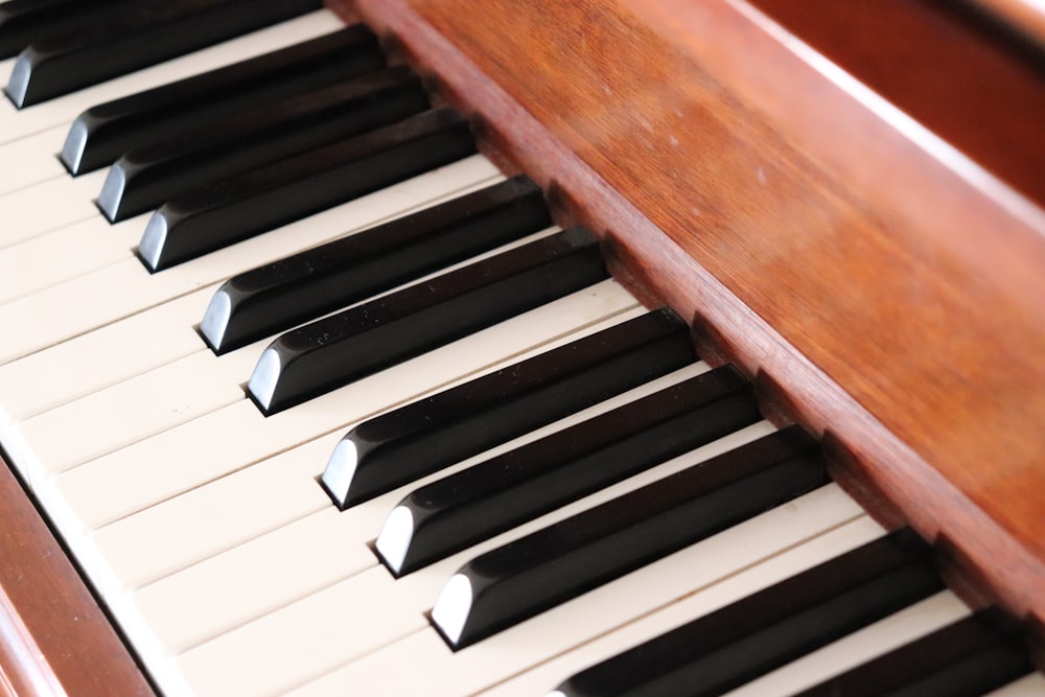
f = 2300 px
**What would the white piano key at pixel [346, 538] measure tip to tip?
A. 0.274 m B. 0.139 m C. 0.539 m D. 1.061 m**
B. 0.139 m

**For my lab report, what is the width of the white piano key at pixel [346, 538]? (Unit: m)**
0.022 m

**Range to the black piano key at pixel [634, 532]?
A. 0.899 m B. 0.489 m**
B. 0.489 m

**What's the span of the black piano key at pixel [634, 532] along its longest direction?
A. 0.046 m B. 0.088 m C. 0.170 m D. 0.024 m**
B. 0.088 m

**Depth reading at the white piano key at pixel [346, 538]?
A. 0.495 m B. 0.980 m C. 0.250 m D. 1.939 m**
A. 0.495 m

